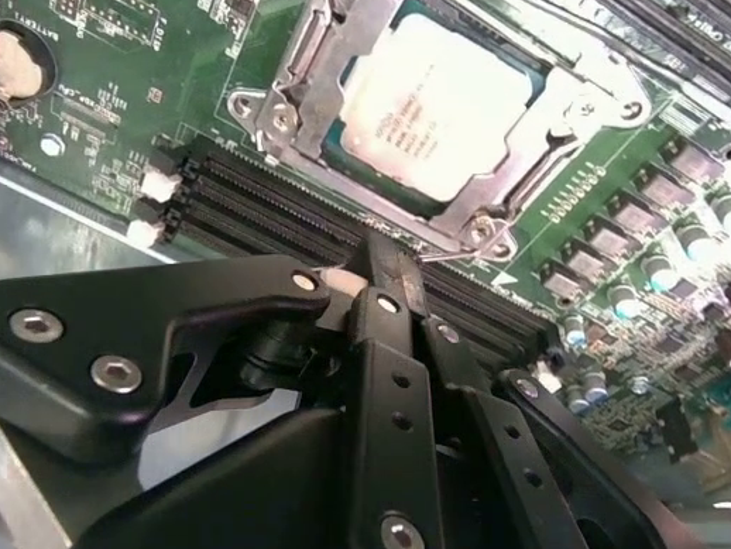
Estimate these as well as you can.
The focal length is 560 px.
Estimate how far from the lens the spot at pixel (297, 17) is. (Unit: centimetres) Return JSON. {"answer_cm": 15.2}
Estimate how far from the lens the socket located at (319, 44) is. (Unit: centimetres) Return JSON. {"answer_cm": 15.1}
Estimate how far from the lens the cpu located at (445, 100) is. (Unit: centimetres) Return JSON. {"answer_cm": 15.4}
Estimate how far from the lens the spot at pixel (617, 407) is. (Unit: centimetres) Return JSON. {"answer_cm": 23.1}
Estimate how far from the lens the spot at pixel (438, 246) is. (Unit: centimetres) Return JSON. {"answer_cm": 19.1}
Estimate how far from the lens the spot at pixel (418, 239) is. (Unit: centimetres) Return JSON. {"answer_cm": 19.1}
